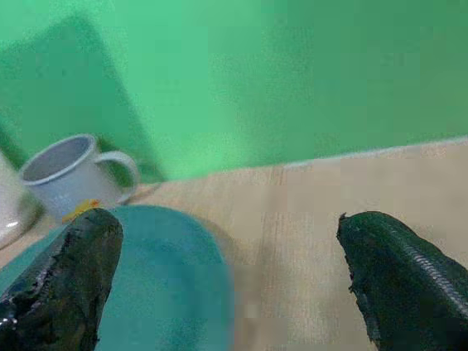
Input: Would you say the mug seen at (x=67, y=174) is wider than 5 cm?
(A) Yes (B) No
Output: A
